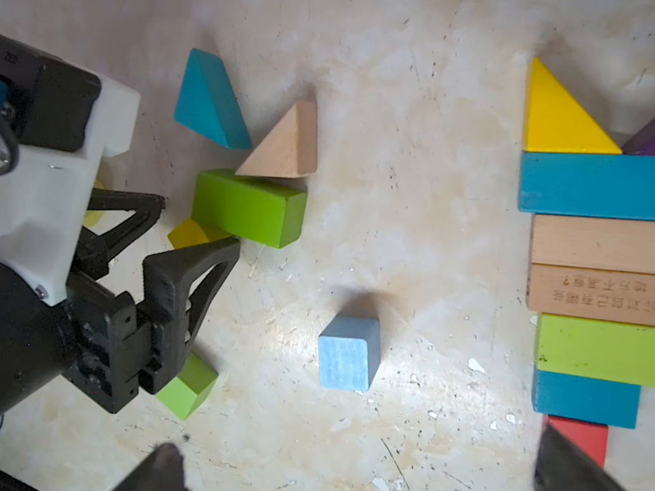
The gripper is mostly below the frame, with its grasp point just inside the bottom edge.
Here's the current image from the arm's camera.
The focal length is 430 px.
**Is the separation between the wooden block near (616, 249) and the tool tip below 0.35 metres? Return a boolean.**
true

